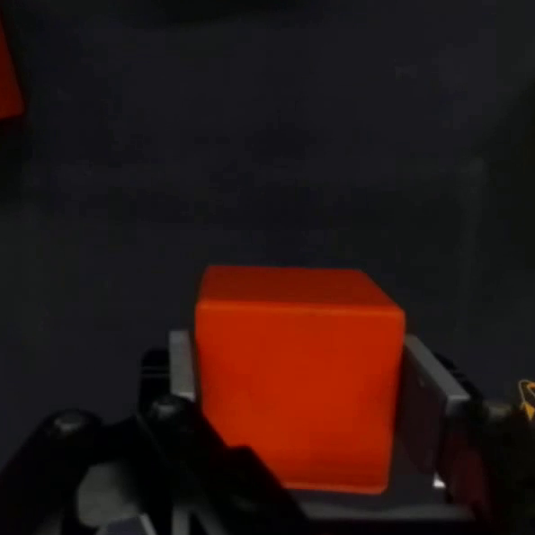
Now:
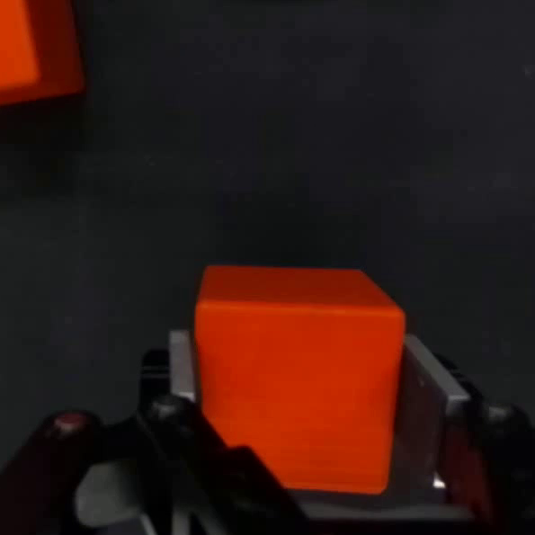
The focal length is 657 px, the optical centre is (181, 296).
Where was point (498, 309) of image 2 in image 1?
[393, 275]
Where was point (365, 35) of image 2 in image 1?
[259, 51]
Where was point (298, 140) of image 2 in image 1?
[211, 144]
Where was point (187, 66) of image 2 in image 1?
[110, 86]
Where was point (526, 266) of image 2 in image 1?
[412, 237]
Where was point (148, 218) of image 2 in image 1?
[90, 219]
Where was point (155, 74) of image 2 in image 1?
[83, 95]
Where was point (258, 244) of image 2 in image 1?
[186, 234]
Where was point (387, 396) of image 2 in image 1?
moved
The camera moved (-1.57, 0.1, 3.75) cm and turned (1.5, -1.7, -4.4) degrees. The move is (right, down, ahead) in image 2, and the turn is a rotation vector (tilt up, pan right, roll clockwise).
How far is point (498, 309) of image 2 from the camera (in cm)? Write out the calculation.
Same point in image 1: (393, 275)
Lens distortion: small
Without the rotation = (393, 275) rotated by (-1.5, 1.7, 4.4) degrees = (415, 309)
Parallax in x = 415 - 498 = -83 px
Pixels from centre = 415 - 181 = 234 px
Depth = (focal length * move right - pixels from centre * move ahead) / parallax = (657 * (-1.57) - 234 * 3.75) / (-83) = (-1031.49 - 877.5) / (-83) = -1908.99 / (-83) = 23.0 cm
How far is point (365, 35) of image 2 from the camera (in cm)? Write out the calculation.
Same point in image 1: (259, 51)
Lens distortion: small
Without the rotation = (259, 51) rotated by (-1.5, 1.7, 4.4) degrees = (296, 77)
Parallax in x = 296 - 365 = -69 px
Pixels from centre = 296 - 181 = 115 px
Depth = (focal length * move right - pixels from centre * move ahead) / parallax = (657 * (-1.57) - 115 * 3.75) / (-69) = (-1031.49 - 431.25) / (-69) = -1462.74 / (-69) = 21.2 cm
